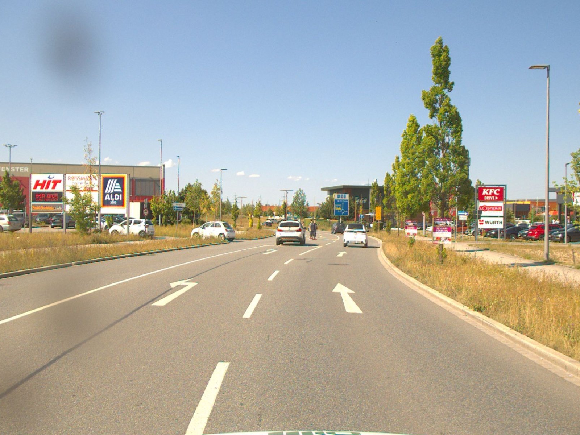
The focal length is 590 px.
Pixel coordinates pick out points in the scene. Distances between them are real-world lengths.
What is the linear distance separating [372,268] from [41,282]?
10290 millimetres

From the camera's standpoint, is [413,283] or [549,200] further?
[549,200]

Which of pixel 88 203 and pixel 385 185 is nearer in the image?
pixel 88 203

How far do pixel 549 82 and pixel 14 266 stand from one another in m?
19.9

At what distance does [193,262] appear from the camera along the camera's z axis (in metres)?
21.0

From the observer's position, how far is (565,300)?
9255mm

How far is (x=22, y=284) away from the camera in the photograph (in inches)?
546

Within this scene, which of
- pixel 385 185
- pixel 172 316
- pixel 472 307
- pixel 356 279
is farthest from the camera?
pixel 385 185

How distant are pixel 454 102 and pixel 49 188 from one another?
111 ft

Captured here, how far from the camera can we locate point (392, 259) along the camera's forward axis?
22721 mm

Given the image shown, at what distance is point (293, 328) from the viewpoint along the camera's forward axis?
8427mm

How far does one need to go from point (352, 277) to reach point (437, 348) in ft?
30.2

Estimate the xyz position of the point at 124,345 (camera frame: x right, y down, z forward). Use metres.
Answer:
(-1.98, 1.46, 6.96)

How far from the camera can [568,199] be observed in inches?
1177

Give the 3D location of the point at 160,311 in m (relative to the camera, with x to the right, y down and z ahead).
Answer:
(-2.13, 1.47, 9.62)

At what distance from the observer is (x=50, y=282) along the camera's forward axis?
578 inches

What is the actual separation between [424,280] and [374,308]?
489 centimetres

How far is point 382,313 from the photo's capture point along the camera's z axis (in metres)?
9.95

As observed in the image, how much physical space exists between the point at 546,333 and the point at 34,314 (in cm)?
763

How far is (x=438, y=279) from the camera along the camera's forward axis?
14505mm

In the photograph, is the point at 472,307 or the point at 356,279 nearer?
the point at 472,307

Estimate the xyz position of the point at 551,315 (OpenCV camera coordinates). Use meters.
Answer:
(3.62, 1.28, 8.13)

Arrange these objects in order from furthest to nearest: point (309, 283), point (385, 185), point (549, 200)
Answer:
1. point (385, 185)
2. point (549, 200)
3. point (309, 283)
